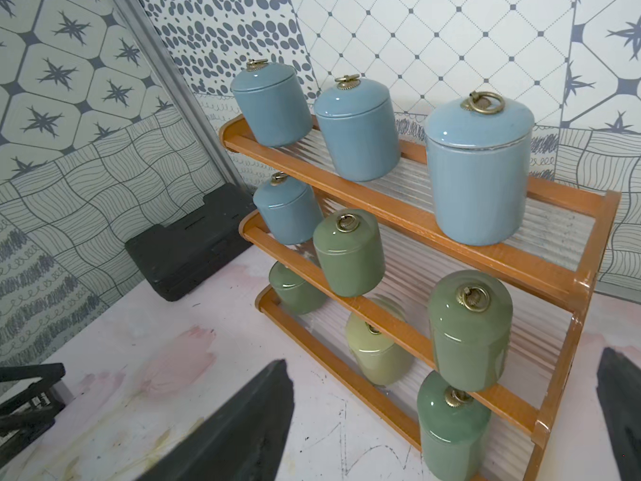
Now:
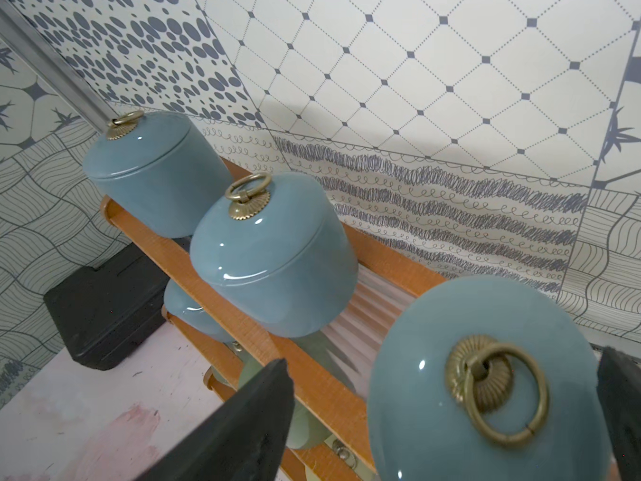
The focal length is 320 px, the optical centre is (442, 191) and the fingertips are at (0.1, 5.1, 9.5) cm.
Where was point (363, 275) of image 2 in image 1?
[403, 165]
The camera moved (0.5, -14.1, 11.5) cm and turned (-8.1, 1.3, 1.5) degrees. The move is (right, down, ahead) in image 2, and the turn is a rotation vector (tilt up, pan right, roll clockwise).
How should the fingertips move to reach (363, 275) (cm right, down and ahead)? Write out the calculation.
Same point in image 1: (403, 165)
Lens distortion: small
Corrected for the turn = (403, 165) rotated by (8.1, -1.3, -1.5) degrees = (393, 120)
Parallax in y = 120 - 275 = -155 px
Pixels from centre = 120 - 191 = -71 px
Depth = (focal length * move down - pixels from centre * move ahead) / parallax = (320 * (-14.1) - (-71) * 11.5) / (-155) = (-4512 - (-816.5)) / (-155) = -3695.5 / (-155) = 23.8 cm
Right of the camera ≈ -5.9 cm
Down from the camera ≈ 5.9 cm
Offset = (right, down, depth) - fingertips = (-5.9, 5.9, 23.8) - (0.1, 5.1, 9.5) = (-6.0, 0.8, 14.3) cm
Would closing now pinch that exact spot? no
